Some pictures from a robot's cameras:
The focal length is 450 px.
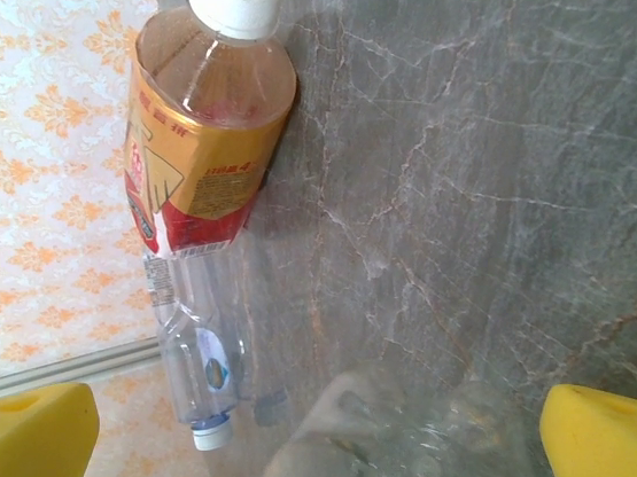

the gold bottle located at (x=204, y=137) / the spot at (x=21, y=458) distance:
12.4 cm.
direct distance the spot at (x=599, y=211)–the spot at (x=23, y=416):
11.3 cm.
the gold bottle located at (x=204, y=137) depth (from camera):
17.1 cm.
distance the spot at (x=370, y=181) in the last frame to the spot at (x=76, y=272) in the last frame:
58.5 cm.
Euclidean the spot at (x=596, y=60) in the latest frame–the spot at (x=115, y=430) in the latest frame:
83.6 cm.
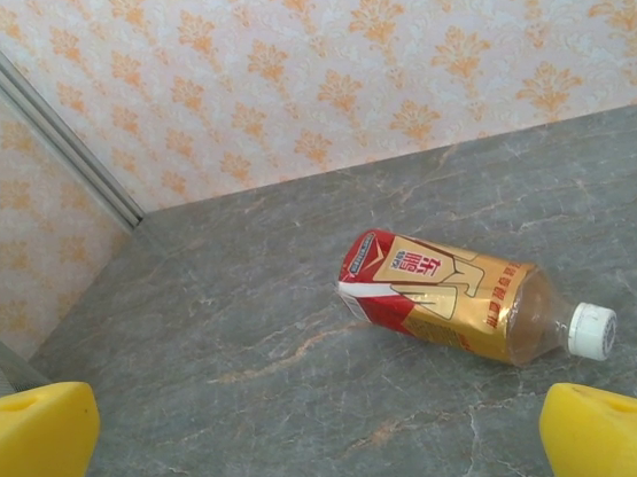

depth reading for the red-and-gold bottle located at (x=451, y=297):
28.5 cm.
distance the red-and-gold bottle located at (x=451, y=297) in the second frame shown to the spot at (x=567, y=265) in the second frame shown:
11.3 cm.
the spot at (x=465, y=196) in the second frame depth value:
44.2 cm.
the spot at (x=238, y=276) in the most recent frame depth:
52.4 cm.
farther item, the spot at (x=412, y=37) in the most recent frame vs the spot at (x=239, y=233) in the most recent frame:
The spot at (x=239, y=233) in the most recent frame.
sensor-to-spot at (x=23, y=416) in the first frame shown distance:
7.4 cm.
